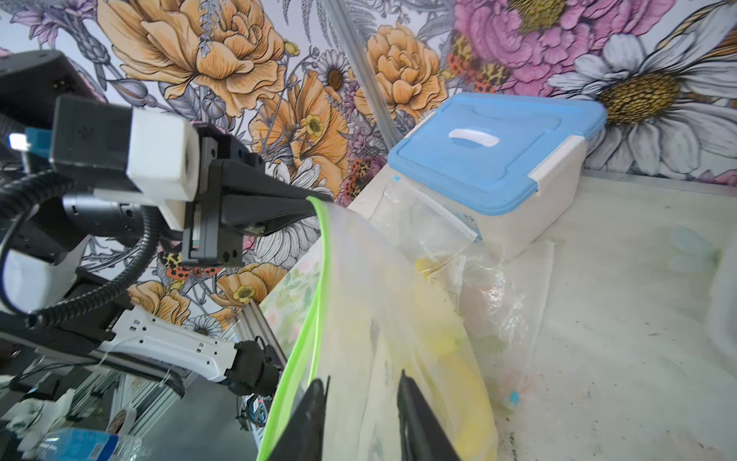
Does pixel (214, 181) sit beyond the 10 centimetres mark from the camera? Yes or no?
yes
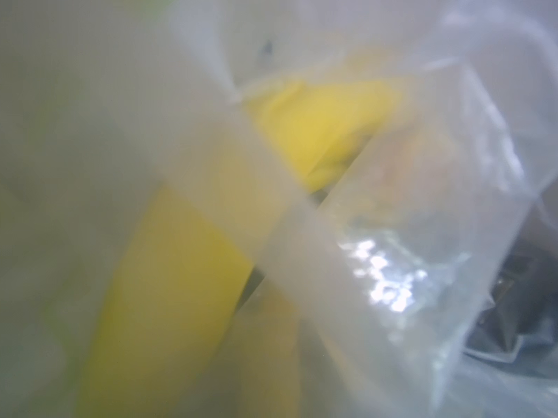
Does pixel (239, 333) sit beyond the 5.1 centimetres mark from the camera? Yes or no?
yes
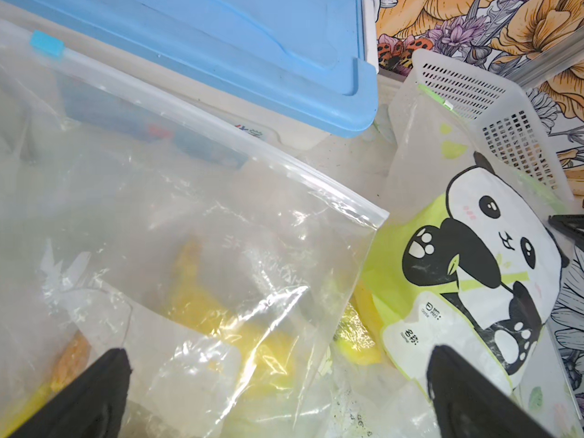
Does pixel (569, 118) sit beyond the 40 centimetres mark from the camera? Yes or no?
yes
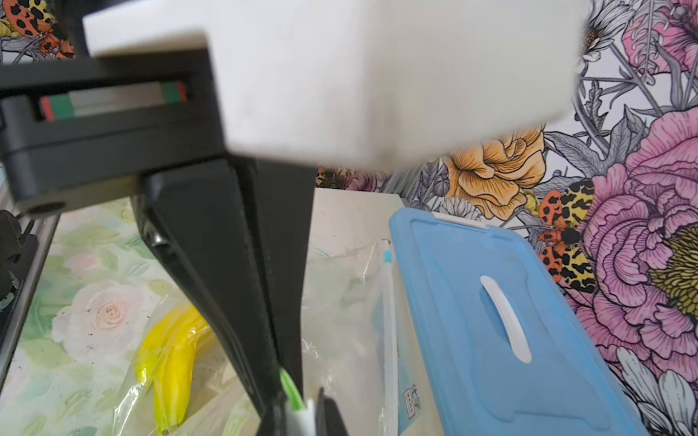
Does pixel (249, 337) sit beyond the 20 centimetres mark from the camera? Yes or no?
no
